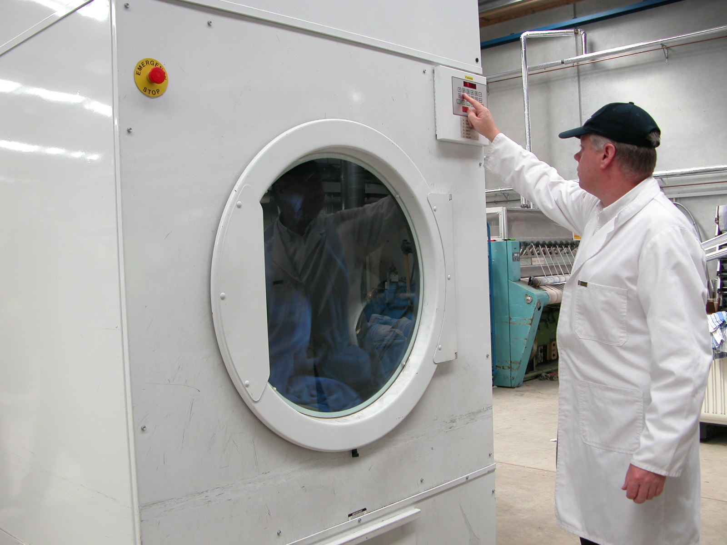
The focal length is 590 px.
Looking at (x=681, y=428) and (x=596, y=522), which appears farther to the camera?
(x=596, y=522)

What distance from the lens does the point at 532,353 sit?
5254 mm

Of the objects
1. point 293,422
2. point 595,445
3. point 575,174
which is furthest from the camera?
point 575,174

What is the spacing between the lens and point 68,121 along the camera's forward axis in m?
1.15

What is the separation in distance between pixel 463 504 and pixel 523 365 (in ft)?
10.8

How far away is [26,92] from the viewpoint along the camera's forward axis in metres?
1.31

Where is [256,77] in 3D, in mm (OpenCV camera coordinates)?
(-217, -394, 1196)

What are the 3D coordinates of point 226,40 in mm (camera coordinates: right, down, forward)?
(-268, -453, 1155)

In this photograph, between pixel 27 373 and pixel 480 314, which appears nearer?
pixel 27 373

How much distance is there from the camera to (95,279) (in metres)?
1.09

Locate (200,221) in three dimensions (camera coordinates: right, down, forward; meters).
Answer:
(-0.31, -0.10, 1.12)

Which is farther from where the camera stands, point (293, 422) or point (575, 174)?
point (575, 174)

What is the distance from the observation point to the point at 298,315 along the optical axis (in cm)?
141

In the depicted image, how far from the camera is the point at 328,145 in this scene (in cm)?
130

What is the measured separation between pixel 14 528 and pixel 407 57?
1.57 m

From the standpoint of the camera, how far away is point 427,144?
155 cm

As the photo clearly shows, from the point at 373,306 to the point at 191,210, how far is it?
63 centimetres

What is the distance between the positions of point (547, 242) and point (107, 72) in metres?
4.75

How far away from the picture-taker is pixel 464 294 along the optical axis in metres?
1.65

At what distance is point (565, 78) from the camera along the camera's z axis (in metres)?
6.40

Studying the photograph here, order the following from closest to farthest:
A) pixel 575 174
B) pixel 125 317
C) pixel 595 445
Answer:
pixel 125 317 → pixel 595 445 → pixel 575 174

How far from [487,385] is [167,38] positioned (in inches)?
48.4

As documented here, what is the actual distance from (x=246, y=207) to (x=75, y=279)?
1.18 ft
